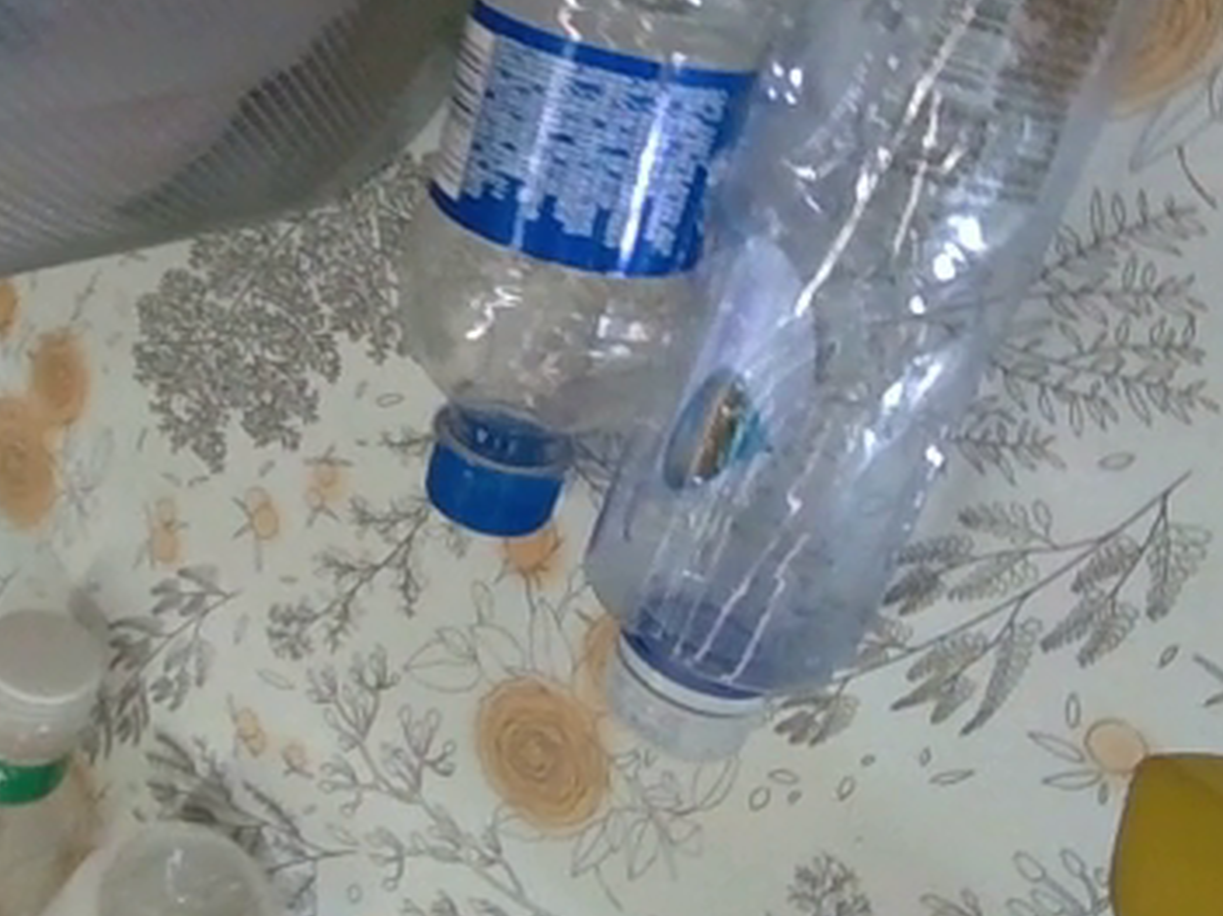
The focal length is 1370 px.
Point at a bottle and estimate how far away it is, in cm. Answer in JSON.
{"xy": [932, 102], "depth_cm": 20.6}
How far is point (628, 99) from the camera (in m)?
0.24
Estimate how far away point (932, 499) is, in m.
0.27
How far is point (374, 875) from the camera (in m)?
0.38
